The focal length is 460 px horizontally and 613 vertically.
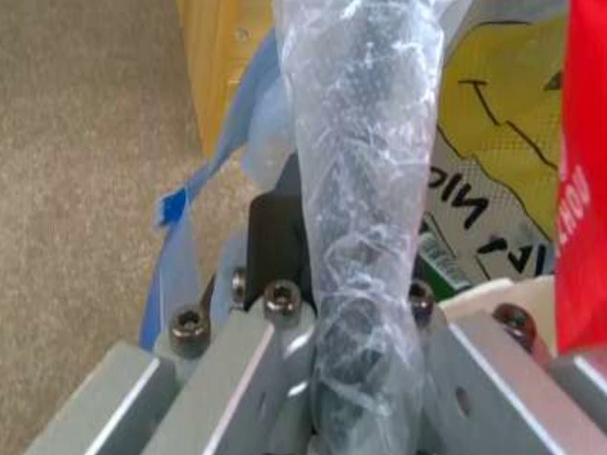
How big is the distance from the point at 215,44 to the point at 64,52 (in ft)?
0.830

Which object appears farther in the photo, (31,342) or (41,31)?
(41,31)

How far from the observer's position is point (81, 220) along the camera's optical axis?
48.1 cm

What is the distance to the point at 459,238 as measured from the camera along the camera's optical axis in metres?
0.283

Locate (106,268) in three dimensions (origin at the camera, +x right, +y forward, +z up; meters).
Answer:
(-0.196, 0.462, -0.030)

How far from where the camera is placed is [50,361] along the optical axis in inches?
15.96

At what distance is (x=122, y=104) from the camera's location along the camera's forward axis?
0.577 meters

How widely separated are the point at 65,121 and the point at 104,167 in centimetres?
7.6

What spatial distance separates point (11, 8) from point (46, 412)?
17.90 inches

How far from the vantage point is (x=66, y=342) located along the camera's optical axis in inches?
16.37

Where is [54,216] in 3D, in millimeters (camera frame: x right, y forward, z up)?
(-259, 476, 9)

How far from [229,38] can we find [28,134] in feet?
0.829

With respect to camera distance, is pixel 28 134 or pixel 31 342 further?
pixel 28 134

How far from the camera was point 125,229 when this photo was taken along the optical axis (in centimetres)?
49.1

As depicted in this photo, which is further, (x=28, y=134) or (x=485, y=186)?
(x=28, y=134)

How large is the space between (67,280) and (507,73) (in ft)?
1.330

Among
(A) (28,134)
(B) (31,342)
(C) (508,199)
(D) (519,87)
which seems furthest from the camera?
(A) (28,134)

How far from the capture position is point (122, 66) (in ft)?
2.003

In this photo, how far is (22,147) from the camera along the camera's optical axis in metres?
0.507

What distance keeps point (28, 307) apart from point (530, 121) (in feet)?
1.382

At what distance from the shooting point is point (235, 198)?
0.552m

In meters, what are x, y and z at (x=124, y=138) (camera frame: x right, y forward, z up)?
(-0.215, 0.552, 0.082)

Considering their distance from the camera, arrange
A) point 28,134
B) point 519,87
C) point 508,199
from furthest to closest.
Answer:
point 28,134, point 508,199, point 519,87
